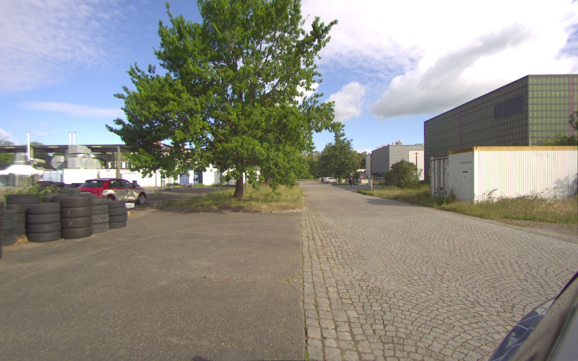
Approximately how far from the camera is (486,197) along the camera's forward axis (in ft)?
45.2

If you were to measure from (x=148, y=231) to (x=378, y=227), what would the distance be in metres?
6.63

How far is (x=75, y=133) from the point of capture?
5115 centimetres

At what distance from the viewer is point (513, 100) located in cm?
2960

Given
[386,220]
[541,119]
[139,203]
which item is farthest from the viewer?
[541,119]

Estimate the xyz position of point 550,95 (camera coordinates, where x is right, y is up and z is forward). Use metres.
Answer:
(24.05, 7.15, 27.07)

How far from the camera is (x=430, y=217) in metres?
10.7

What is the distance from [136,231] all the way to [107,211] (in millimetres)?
1137

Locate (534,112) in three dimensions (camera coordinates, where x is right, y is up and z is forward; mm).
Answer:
(22706, 5628, 27172)

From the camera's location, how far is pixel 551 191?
13598 mm

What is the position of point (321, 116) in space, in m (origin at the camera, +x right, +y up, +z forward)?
(1.85, 2.96, 15.20)

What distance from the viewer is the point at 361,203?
17.0 metres

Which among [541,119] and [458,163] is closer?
[458,163]

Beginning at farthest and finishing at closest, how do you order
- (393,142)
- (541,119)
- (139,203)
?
(393,142)
(541,119)
(139,203)

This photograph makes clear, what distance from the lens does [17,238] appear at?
272 inches

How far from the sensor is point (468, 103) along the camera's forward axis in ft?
122

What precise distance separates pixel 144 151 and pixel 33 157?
57.1 m

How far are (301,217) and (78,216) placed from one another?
7111 mm

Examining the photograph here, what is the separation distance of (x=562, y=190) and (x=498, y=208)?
467 centimetres

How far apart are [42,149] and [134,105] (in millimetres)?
58696

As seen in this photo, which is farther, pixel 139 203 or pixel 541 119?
pixel 541 119

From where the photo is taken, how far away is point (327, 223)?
10.00 meters

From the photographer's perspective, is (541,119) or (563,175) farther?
(541,119)
